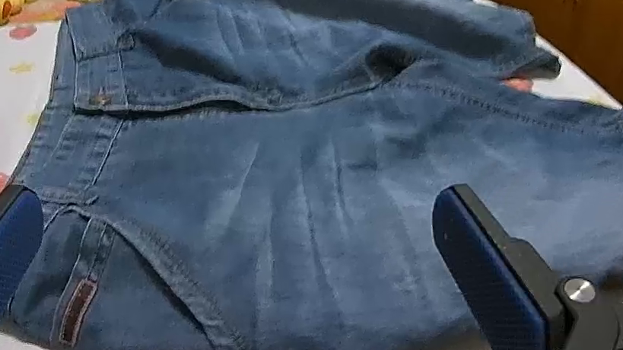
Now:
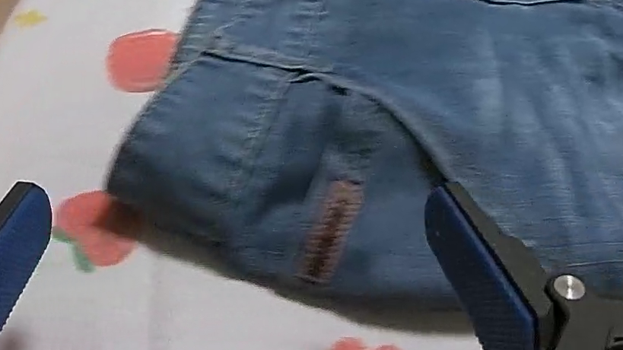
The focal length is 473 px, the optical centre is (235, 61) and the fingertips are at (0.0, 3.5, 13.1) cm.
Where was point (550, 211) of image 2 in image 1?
[247, 297]
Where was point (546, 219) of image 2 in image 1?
[240, 304]
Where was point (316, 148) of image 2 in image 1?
[68, 259]
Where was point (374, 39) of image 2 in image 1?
[148, 166]
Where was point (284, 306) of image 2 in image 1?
out of view
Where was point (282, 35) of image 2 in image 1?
[80, 171]
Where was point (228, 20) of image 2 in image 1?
[45, 162]
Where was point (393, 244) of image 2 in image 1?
[121, 322]
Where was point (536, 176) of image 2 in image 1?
[245, 268]
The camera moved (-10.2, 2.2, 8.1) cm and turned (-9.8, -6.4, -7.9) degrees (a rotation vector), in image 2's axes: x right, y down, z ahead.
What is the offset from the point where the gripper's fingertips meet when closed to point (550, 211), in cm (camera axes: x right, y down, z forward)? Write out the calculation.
In image 1: (247, 297)
Lens distortion: too large to triangulate
Depth: about 14.1 cm
Right of the camera: about 11.8 cm
Down from the camera: about 5.6 cm
From the fingertips = (right, down, depth) - fingertips = (11.8, 5.6, 14.1) - (0.0, 3.5, 13.1) = (11.8, 2.1, 1.0) cm
Between the fingers? no
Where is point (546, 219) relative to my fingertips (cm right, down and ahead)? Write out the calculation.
In image 1: (240, 304)
Lens distortion: too large to triangulate
Depth: about 13.9 cm
Right of the camera: about 11.5 cm
Down from the camera: about 5.8 cm
From the fingertips = (right, down, depth) - fingertips = (11.5, 5.8, 13.9) - (0.0, 3.5, 13.1) = (11.5, 2.3, 0.8) cm
Between the fingers? no
